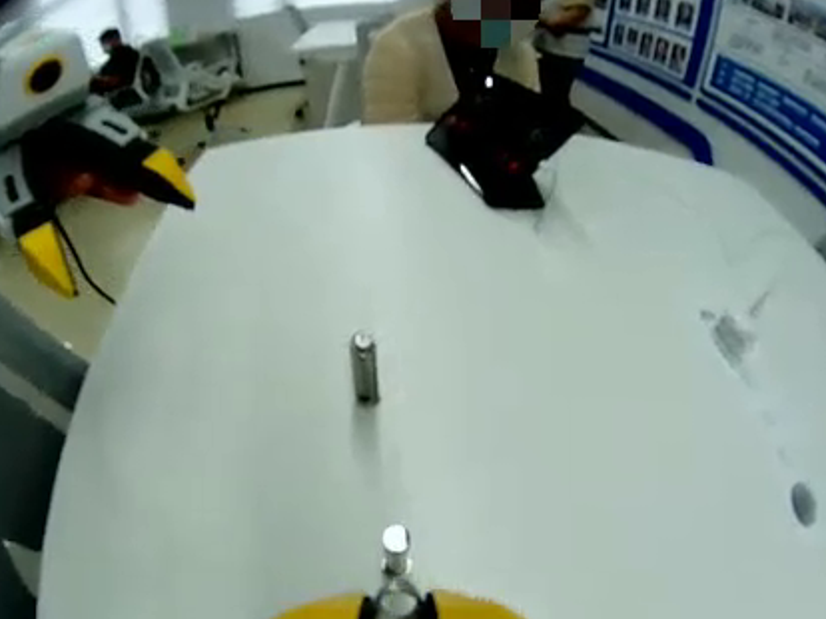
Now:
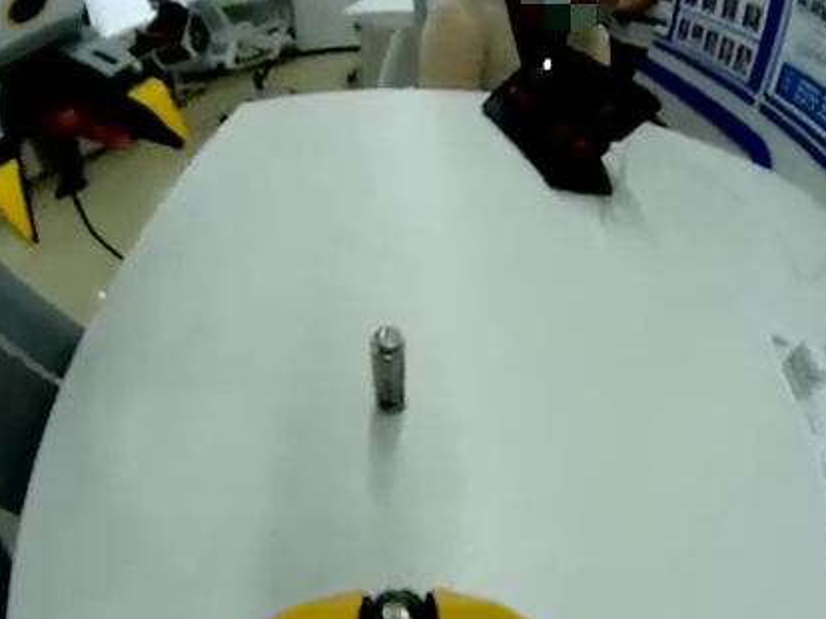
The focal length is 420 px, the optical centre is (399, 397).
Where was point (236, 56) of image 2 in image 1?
[188, 98]
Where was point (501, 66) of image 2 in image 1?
[438, 93]
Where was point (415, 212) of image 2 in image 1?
[373, 241]
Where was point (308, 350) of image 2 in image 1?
[294, 363]
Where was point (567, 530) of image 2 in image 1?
[527, 486]
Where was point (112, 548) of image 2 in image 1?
[137, 545]
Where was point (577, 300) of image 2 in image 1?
[518, 302]
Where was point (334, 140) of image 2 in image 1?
[295, 181]
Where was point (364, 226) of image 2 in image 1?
[330, 256]
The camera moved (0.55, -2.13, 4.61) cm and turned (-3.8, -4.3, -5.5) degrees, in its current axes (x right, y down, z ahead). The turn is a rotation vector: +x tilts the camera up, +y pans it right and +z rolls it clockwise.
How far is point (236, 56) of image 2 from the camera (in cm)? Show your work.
In image 1: (188, 98)
Lens distortion: too large to triangulate
Depth by eye ≈ 165.7 cm
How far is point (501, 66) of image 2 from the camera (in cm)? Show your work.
In image 1: (438, 93)
Lens distortion: too large to triangulate
Depth by eye ≈ 60.3 cm
